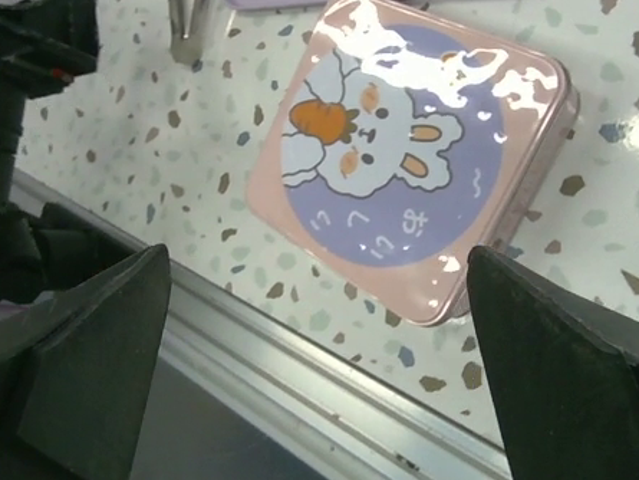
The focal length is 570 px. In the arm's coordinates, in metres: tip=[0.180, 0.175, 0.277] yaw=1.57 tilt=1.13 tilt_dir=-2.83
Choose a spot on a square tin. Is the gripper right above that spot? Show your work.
Square tin: pixel (418, 132)
Where the gripper would land: (541, 273)
Offset right in the image ≈ -0.057 m
Offset up in the image ≈ 0.089 m
Image right, in the arm's axes = (cos(yaw), sin(yaw)) = (cos(1.57), sin(1.57)) = (0.001, 1.000)
Image up, in the arm's axes = (-sin(yaw), cos(yaw)) = (-1.000, 0.001)
Move = offset right × image right + offset up × image up = -0.057 × (0.001, 1.000) + 0.089 × (-1.000, 0.001) = (-0.089, -0.057) m
Target = tip + move = (0.180, 0.175) + (-0.089, -0.057) = (0.091, 0.118) m
Distance to move = √((-0.089)² + (-0.057)²) = 0.106 m
Lined up (within 0.02 m)? 0.106 ≥ 0.02, so no
